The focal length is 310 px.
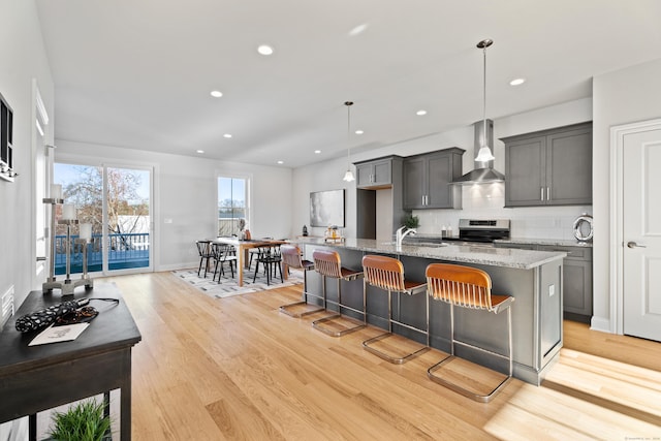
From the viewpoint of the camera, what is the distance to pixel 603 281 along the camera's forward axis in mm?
3371

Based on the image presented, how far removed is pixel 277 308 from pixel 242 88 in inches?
111

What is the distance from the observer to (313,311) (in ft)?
13.3

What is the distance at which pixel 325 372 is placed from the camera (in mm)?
2482

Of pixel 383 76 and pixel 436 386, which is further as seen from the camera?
pixel 383 76

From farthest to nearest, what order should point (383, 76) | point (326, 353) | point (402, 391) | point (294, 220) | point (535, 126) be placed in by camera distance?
point (294, 220), point (535, 126), point (383, 76), point (326, 353), point (402, 391)

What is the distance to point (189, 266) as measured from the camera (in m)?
7.44

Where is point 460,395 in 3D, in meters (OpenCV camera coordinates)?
(0.90, 1.21, 2.17)

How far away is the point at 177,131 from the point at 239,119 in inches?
54.9

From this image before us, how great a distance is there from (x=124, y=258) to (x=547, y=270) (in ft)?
25.8

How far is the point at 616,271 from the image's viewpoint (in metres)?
3.27

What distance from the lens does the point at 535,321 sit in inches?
92.2

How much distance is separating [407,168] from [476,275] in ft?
13.4

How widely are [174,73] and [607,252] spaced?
16.5 ft

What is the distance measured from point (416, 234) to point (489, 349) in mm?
3184

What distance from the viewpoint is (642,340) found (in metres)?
3.11

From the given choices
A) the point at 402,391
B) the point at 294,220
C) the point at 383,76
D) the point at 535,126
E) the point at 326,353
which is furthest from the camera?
the point at 294,220

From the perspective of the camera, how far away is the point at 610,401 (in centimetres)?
208

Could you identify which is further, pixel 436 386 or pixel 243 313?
pixel 243 313

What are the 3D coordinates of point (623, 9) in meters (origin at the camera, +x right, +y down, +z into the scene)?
(2.21, -1.59, 2.35)

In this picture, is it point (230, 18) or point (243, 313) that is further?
point (243, 313)

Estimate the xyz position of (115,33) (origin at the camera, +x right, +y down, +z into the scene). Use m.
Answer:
(-1.82, -1.58, 2.63)

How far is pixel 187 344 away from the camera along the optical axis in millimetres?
3043
